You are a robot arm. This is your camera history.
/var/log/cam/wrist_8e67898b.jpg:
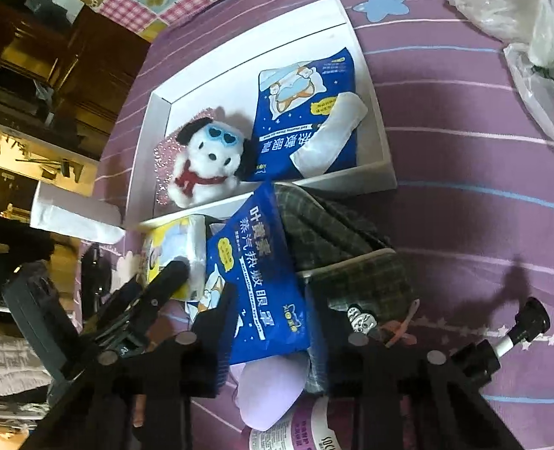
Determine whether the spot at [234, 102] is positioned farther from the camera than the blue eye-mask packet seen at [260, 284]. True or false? True
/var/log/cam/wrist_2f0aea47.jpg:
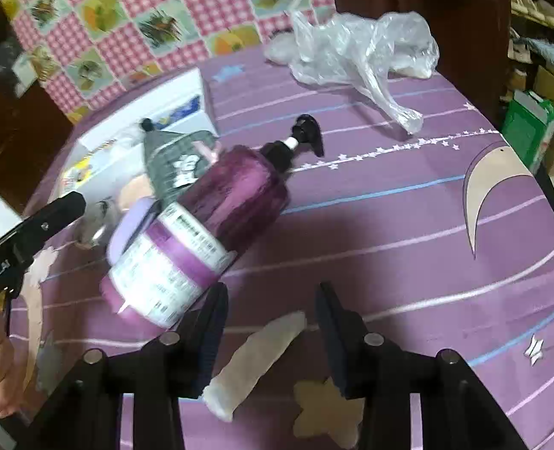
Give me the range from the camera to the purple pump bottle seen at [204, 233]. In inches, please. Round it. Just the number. 6
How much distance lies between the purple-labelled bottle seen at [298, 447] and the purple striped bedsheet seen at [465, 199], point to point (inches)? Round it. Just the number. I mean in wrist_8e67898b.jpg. 7
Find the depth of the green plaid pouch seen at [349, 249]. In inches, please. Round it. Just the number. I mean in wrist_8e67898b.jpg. 5
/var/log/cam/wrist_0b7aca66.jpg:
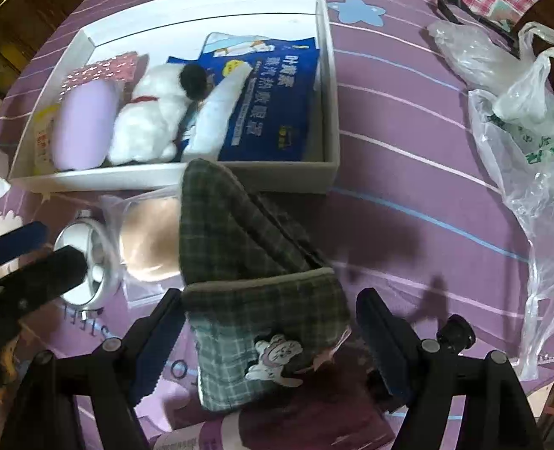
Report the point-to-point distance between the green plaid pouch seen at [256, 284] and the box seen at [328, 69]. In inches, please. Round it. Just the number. 5
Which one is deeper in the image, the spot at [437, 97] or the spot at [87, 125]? spot at [437, 97]
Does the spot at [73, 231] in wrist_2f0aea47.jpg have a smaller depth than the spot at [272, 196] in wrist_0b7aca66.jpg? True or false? False
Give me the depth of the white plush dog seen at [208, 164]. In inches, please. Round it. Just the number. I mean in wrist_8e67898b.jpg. 8
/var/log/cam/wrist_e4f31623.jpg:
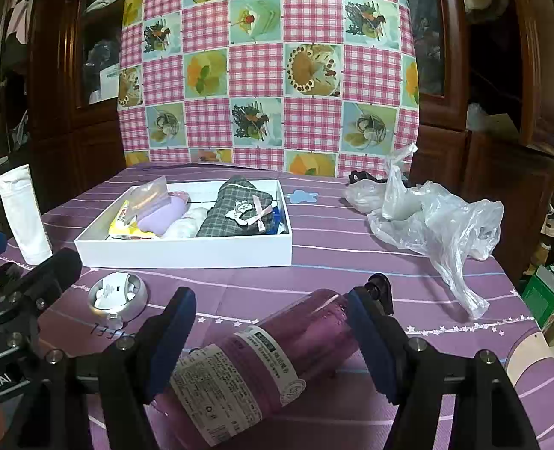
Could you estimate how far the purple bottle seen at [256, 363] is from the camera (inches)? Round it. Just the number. 5
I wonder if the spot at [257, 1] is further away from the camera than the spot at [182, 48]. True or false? False
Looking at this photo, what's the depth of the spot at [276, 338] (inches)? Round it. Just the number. 5
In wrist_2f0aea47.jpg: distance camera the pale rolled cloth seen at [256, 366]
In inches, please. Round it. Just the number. 5
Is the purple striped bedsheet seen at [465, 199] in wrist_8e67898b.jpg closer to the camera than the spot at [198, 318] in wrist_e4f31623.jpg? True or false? True
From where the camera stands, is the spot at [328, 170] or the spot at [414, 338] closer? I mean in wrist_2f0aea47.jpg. spot at [414, 338]
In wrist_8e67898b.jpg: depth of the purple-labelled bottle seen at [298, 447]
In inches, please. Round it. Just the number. 4
